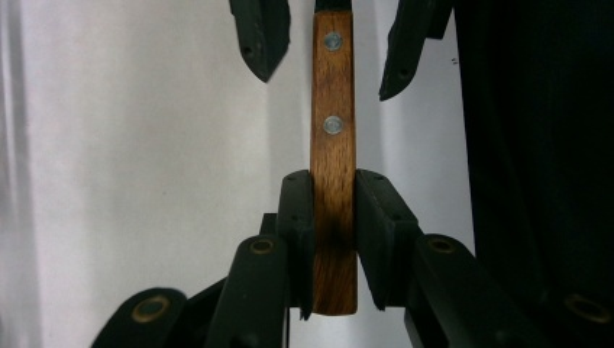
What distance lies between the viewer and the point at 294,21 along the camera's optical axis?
150mm

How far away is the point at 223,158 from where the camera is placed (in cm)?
15.0

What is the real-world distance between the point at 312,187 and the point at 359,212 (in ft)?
0.048

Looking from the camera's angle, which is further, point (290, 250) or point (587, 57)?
point (587, 57)

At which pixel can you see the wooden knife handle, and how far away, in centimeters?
[333, 145], 8.5 centimeters

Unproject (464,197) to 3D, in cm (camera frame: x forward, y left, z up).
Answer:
(13.9, -7.0, -1.0)

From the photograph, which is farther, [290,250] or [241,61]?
[241,61]

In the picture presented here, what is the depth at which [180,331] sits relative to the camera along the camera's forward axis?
0.052 metres

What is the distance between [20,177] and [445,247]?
7.88 inches

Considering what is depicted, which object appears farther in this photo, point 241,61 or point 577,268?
point 577,268

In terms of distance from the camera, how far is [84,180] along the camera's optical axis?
157 mm

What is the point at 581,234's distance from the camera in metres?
0.169

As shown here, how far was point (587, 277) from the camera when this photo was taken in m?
0.173

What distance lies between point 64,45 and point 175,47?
61mm

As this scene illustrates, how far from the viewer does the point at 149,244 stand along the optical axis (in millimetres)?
152

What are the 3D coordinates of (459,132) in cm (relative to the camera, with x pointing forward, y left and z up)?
(14.0, -6.8, 1.9)

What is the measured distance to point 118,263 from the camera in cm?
15.3

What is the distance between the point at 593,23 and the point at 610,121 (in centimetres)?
5.1
